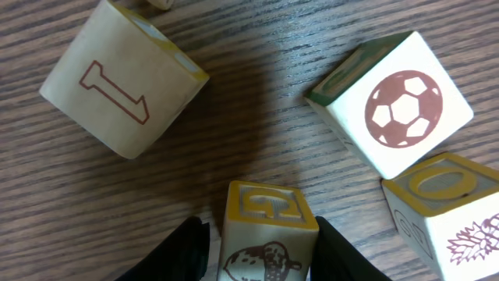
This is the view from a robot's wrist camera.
Which piece, right or left, would the wooden cube at <270, 226> land in if the picture were sliced top to bottom at a point between the wooden cube at <270, 226> and the small cube at <123, 82>?
Right
If the photo were cut along a vertical line running between the small cube at <123, 82> and the wooden cube at <270, 226>, which piece would hold the small cube at <123, 82>, the right or left one?
Left
If the robot collected items in top-down order as shown in the photo, which of the wooden cube at <270, 226> or the small cube at <123, 82> would be collected later?
The wooden cube
